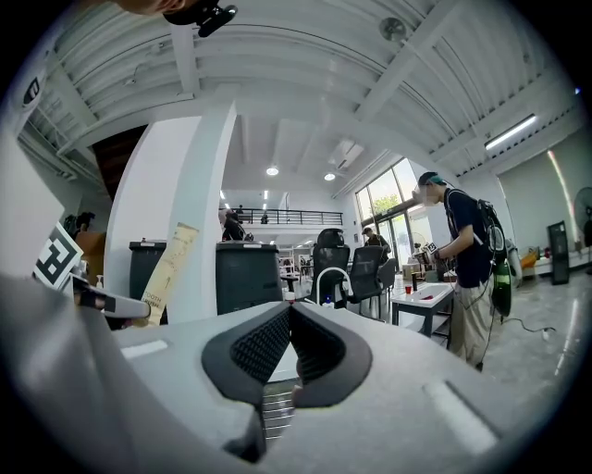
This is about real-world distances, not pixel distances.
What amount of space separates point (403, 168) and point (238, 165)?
6335 millimetres

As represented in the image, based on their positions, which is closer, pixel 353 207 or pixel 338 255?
pixel 338 255

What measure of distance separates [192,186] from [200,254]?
385 mm

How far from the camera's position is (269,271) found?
104.4 centimetres

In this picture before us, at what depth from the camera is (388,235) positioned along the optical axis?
4755 millimetres

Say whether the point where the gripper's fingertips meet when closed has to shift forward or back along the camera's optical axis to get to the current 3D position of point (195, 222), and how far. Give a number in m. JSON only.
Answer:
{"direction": "forward", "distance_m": 0.532}

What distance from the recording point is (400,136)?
1.445 meters

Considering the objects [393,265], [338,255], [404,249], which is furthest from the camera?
[404,249]

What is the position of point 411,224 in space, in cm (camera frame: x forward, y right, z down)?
(385.9, 391.7, -37.4)

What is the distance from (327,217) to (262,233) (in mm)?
3124

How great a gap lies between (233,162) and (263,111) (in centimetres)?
498.5

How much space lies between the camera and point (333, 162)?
16.889ft

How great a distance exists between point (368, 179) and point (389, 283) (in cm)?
513.9

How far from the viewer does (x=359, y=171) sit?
504.2cm

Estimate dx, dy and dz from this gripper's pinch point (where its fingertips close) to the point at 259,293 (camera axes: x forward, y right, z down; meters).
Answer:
(0.857, -0.239, 0.363)

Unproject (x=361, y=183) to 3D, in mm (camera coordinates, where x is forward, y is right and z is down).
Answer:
(5667, 3011, -2308)

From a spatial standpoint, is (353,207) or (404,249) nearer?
(404,249)

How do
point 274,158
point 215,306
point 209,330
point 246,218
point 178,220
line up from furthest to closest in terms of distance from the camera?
point 246,218 → point 274,158 → point 215,306 → point 178,220 → point 209,330

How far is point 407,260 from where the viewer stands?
12.979 feet

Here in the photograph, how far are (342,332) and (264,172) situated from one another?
637.5cm

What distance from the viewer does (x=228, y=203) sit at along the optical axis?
6044mm

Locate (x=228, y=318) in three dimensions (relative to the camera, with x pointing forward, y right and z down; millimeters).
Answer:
(76, -41, 52)

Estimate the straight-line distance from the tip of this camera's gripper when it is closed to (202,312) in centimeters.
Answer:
70.7

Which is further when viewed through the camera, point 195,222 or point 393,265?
point 393,265

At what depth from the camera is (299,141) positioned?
456.5 centimetres

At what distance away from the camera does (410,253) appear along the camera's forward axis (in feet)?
12.743

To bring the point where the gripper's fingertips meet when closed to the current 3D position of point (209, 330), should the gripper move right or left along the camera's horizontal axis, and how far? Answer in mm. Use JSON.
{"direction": "left", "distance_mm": 38}
